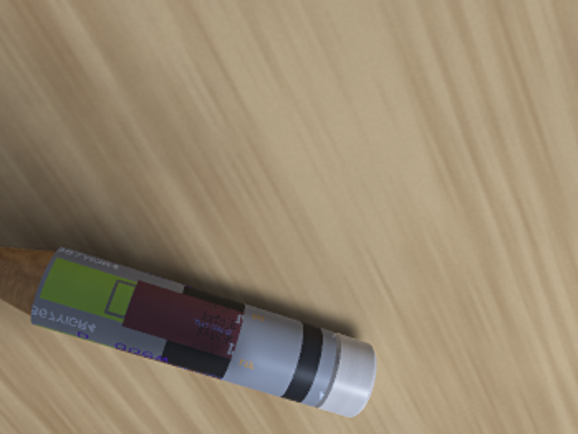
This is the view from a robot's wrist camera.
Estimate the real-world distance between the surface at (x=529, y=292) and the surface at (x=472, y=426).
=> 3.9 centimetres
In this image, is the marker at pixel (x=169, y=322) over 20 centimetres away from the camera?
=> No
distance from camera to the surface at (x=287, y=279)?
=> 12.6 centimetres
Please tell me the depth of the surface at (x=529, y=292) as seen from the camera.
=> 12.9 centimetres
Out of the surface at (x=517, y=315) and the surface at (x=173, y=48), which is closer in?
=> The surface at (x=173, y=48)
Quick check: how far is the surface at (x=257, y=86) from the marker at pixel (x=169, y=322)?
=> 4.9 centimetres
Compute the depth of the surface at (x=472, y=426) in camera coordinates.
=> 14.3 centimetres
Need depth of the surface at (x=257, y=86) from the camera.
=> 11.1 centimetres
